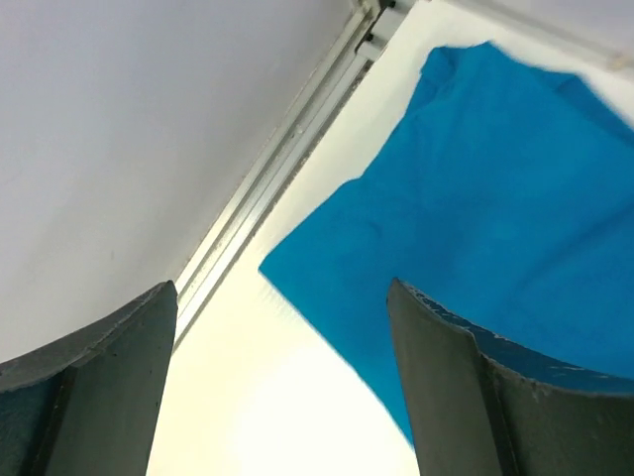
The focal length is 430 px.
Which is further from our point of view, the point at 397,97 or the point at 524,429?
the point at 397,97

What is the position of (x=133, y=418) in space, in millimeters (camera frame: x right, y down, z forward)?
(-45, 44, 101)

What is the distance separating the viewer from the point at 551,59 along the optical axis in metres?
0.275

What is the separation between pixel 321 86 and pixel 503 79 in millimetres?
127

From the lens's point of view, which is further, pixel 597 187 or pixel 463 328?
pixel 597 187

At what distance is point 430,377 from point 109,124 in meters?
0.217

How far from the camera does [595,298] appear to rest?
0.250 metres

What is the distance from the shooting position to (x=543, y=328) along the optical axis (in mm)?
256

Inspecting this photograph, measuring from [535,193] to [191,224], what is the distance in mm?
250

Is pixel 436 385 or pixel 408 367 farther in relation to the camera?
pixel 408 367

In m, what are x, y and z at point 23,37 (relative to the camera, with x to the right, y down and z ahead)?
(-0.126, -0.086, 0.174)

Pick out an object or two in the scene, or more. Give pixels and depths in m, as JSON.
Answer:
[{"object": "metal frame rail", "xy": [277, 178], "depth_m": 0.324}, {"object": "blue t-shirt", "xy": [535, 198], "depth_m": 0.265}]

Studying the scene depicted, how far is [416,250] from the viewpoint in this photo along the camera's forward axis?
282 mm

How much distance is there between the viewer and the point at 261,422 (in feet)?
0.991

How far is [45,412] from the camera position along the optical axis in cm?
6.4

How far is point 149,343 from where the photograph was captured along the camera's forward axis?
0.367ft

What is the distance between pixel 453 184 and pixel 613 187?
0.282 ft

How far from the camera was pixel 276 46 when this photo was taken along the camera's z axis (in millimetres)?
311
